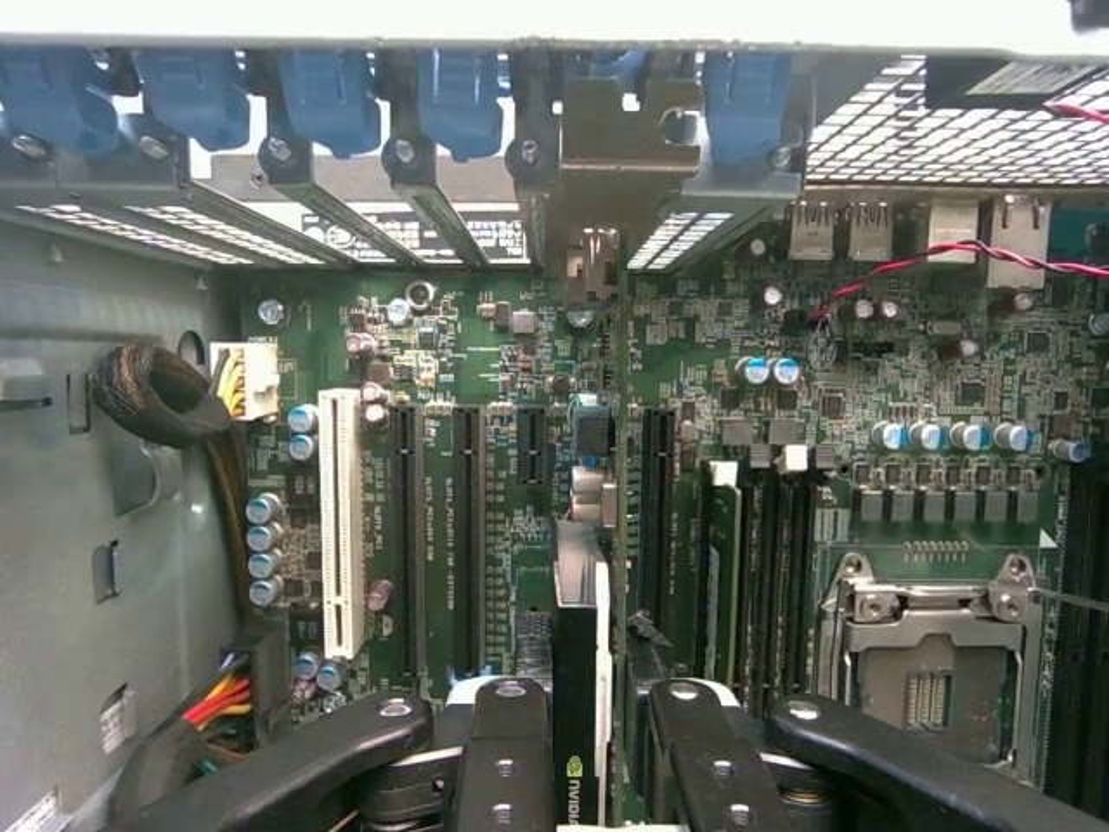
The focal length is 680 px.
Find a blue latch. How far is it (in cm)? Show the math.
Position in the image: (330, 87)
Opposite edges: (286, 109), (373, 93)
Size in the image = sqrt((373 - 286)^2 + (109 - 93)^2) = 88 px
Real size ≈ 1.2 cm
Distance = focal length * real size / size in the image = 680 * 1.2 / 88 = 9.3 cm
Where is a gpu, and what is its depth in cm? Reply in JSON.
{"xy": [581, 685], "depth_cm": 12.1}
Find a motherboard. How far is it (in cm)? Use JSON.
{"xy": [486, 347], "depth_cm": 22.2}
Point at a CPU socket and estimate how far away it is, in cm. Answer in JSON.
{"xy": [929, 668], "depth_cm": 23.0}
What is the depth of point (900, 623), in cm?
22.5
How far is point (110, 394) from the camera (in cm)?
15.9
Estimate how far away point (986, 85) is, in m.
0.085
